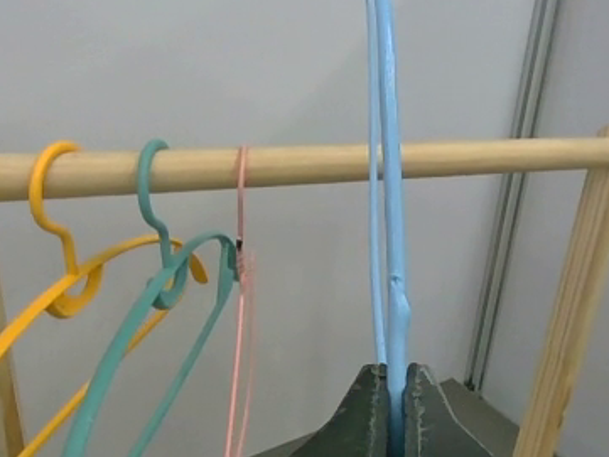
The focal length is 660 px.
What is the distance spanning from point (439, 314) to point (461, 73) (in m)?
0.41

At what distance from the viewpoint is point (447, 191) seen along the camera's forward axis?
1.03m

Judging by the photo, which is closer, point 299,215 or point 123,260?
point 123,260

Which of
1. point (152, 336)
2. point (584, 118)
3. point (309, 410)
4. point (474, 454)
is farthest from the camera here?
point (309, 410)

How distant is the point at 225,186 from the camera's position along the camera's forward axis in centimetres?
45.1

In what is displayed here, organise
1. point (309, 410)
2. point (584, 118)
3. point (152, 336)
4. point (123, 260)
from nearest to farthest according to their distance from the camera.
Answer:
1. point (123, 260)
2. point (152, 336)
3. point (584, 118)
4. point (309, 410)

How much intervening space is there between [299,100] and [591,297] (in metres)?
0.42

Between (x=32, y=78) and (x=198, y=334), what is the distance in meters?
0.36

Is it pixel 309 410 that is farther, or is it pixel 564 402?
pixel 309 410

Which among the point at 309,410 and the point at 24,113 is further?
the point at 309,410

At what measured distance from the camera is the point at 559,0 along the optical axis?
0.97 meters

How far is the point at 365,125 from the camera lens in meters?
0.89

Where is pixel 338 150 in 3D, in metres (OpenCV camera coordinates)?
(0.025, -0.054, 0.476)

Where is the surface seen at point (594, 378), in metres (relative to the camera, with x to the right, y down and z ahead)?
(0.464, 0.239, 0.991)

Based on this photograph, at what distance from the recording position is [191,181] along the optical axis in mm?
439

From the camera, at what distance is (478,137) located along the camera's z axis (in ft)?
3.31

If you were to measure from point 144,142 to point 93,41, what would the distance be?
4.37 inches

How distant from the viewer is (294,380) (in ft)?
3.26

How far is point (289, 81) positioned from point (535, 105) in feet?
1.44

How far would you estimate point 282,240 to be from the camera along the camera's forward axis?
891 mm

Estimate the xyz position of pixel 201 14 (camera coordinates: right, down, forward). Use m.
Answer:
(-0.104, -0.221, 0.729)

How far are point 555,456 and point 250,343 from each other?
540 mm

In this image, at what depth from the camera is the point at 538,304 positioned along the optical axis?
42.25 inches
